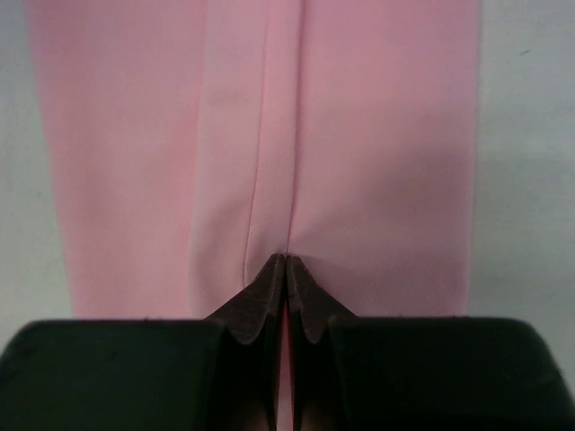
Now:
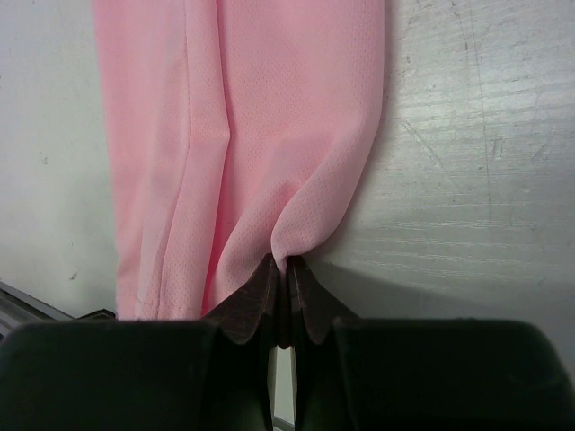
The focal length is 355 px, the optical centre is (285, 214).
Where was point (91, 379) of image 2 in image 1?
on the gripper
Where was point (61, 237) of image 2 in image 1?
out of view
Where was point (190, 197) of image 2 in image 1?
hidden
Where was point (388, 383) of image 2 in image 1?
on the gripper
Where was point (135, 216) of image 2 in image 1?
hidden
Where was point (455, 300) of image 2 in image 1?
out of view
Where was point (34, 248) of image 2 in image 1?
out of view
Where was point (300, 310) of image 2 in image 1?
on the gripper
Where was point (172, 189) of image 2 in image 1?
hidden
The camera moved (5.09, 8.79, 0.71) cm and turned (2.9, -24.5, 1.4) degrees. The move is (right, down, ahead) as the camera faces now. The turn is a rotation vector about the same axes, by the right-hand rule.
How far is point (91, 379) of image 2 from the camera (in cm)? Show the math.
In image 1: it moves with the camera, so can't triangulate
Depth by eye ≈ 3.0 cm
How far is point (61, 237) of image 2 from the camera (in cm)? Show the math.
In image 1: out of view, so can't triangulate
Depth by eye ≈ 30.9 cm
